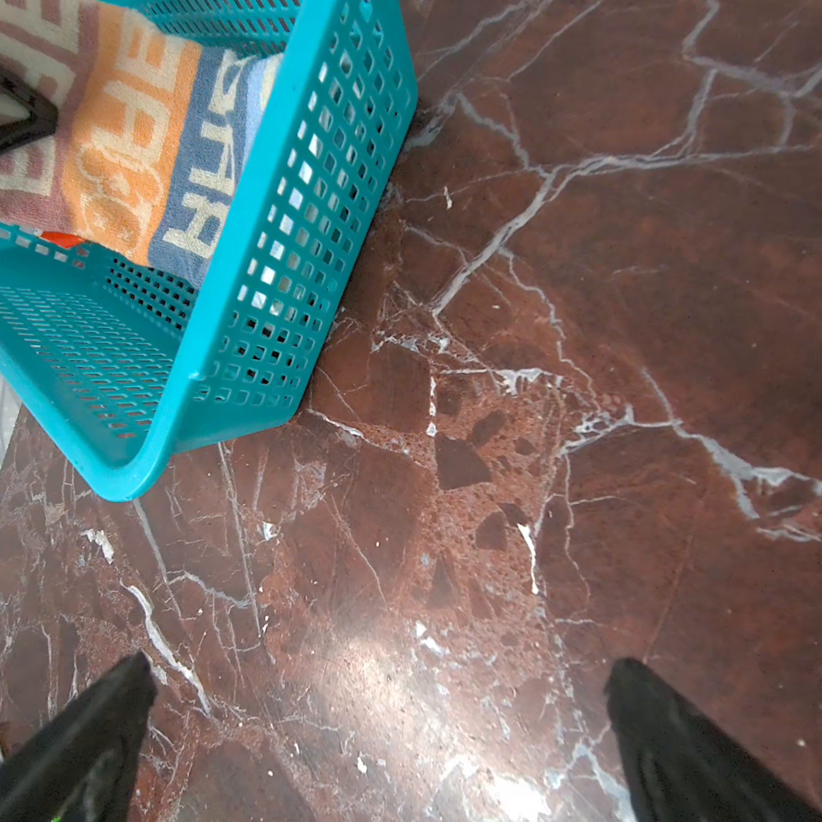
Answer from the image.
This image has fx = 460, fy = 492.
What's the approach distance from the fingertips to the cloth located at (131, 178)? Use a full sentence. In the pointing direction, the distance still to close between the jaws and the cloth located at (131, 178) is 27.5 centimeters.
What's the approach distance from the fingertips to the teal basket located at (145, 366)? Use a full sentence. In the pointing direction, the distance still to close between the jaws and the teal basket located at (145, 366) is 22.3 centimeters.
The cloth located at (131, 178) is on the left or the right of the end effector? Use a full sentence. Measured against the claw, the cloth located at (131, 178) lies left.
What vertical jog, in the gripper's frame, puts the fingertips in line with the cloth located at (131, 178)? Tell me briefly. Shift 8.0 centimeters up.
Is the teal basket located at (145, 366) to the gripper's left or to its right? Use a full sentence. To bring the tool in line with the teal basket located at (145, 366), nudge it left.
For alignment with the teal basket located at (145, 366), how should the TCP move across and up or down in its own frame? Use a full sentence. The gripper should go 14.5 centimeters to the left and 2.3 centimeters down.
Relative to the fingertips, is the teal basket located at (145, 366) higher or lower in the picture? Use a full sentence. In the picture, the teal basket located at (145, 366) appears higher than the fingertips.
